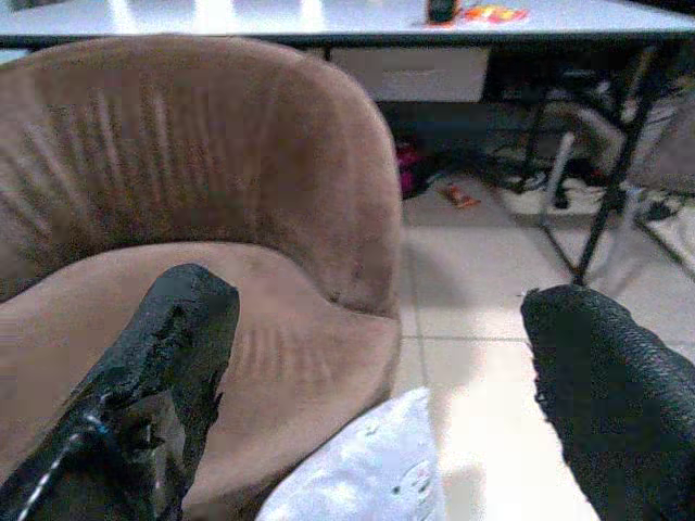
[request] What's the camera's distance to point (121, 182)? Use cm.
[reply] 79.1
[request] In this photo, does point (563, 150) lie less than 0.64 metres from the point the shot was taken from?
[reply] No.
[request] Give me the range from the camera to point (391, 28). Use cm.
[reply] 86.7
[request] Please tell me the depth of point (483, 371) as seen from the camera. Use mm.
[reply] 1018
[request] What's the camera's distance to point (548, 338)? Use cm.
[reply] 9.3
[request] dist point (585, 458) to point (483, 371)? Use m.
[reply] 1.000
